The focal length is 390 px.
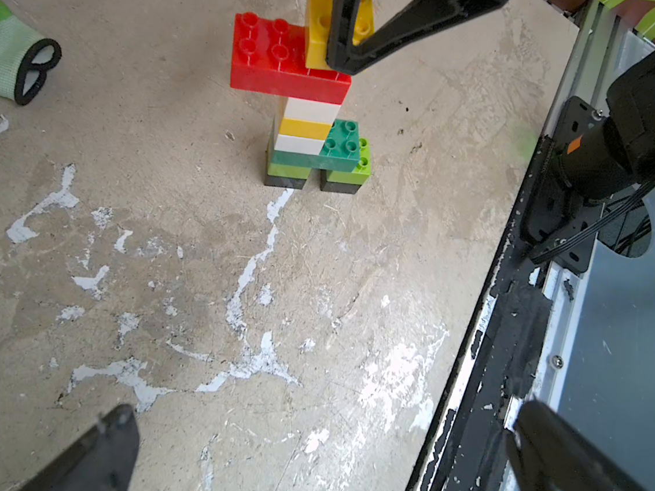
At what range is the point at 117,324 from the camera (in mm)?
267

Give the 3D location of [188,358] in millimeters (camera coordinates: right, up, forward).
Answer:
(-94, -70, 273)

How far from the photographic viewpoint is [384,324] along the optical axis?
1.035ft

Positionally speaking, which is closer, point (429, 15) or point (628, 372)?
point (429, 15)

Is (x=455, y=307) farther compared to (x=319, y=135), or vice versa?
(x=455, y=307)

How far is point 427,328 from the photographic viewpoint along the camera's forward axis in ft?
1.065

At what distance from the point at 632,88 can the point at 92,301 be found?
1.426ft

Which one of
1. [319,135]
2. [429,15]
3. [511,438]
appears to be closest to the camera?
[429,15]

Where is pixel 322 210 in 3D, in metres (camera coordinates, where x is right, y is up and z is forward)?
(-0.004, 0.029, 0.327)

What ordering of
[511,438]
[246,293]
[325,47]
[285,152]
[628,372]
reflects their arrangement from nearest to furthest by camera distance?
[325,47]
[285,152]
[246,293]
[511,438]
[628,372]

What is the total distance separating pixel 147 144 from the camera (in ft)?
0.992

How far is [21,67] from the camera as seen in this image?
0.266 meters

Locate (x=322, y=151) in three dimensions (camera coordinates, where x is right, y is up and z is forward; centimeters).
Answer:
(-0.3, 6.4, 27.4)

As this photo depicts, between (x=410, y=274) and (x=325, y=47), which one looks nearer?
(x=325, y=47)

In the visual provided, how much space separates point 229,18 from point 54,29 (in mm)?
143

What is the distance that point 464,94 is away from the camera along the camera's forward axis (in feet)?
1.334

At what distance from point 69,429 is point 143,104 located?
8.61 inches

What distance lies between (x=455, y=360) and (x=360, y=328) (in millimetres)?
86

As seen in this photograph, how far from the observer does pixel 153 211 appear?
0.291 meters

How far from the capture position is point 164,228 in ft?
0.952

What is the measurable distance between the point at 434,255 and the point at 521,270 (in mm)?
90

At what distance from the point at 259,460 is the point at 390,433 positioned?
94 millimetres

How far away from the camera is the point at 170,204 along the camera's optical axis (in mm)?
296
